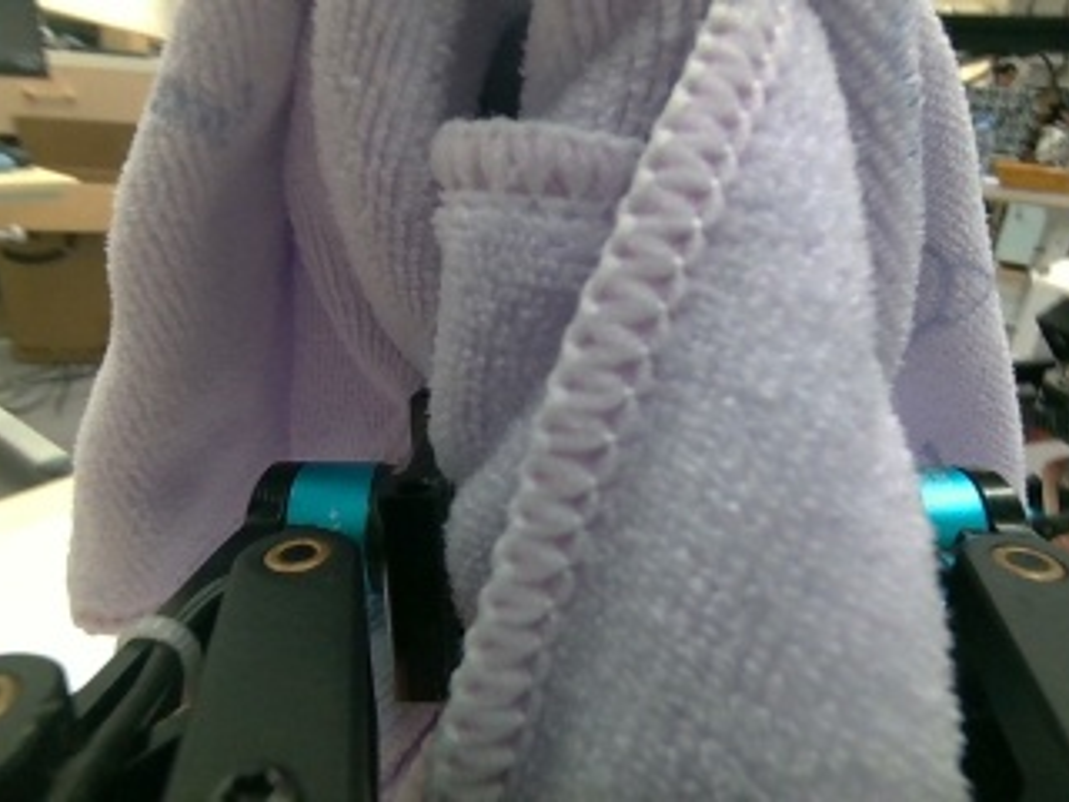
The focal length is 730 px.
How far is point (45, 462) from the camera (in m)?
1.506
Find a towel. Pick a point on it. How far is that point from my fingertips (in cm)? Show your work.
Where the fingertips would meet: pixel (606, 449), depth ~ 11.4 cm
Towel: pixel (706, 416), depth ~ 6.0 cm
Forward = object depth - fingertip depth = 6.0 - 11.4 = -5.4 cm
Right of the fingertips ~ 0.4 cm
Down from the fingertips ~ -0.6 cm
Distance = sqrt(forward**2 + right**2 + down**2) = sqrt((-5.4)**2 + 0.4**2 + (-0.6)**2) = 5.4 cm
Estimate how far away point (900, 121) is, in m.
0.075
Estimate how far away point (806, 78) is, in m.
0.066
